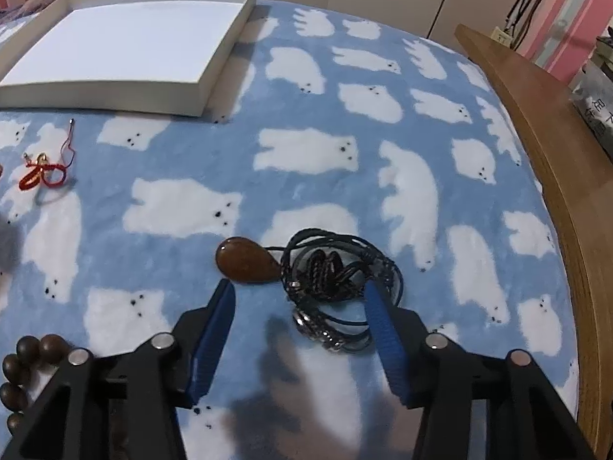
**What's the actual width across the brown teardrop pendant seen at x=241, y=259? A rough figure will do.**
33 millimeters

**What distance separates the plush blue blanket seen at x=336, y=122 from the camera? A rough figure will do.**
235 millimeters

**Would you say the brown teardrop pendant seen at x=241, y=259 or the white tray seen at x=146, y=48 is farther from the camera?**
the white tray

